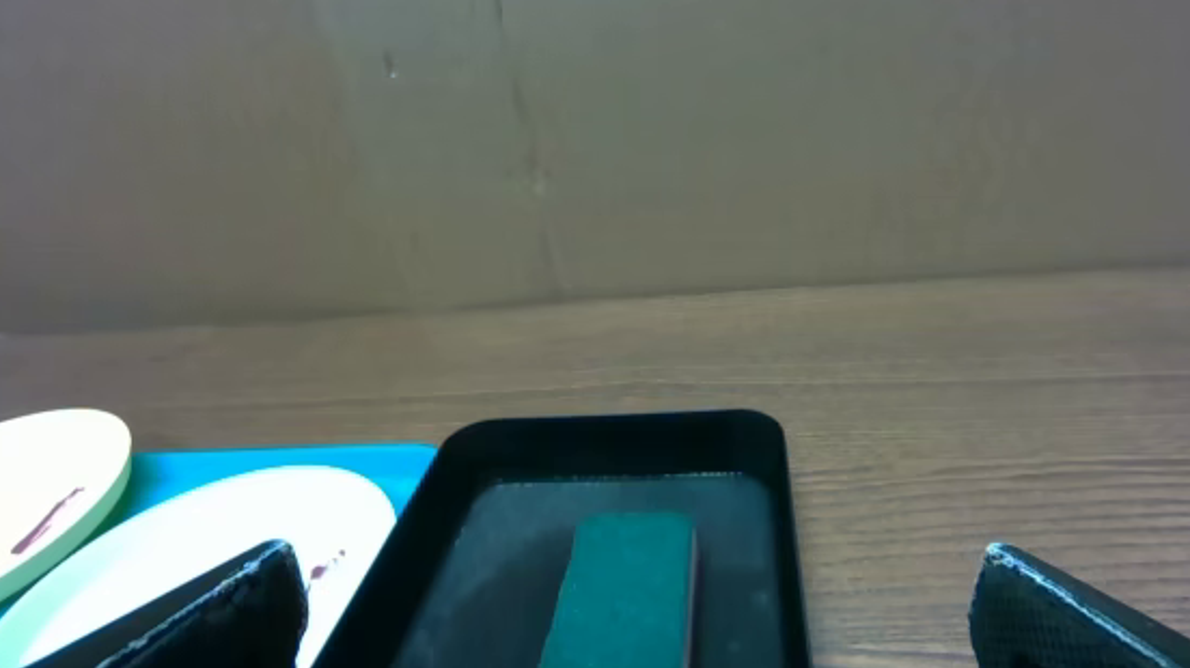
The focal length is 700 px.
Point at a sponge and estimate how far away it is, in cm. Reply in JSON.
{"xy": [613, 662], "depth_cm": 26.1}
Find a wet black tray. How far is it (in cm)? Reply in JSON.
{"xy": [432, 651], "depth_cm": 31.2}
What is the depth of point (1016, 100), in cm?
52.1
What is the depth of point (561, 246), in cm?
62.3
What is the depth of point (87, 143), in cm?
63.9
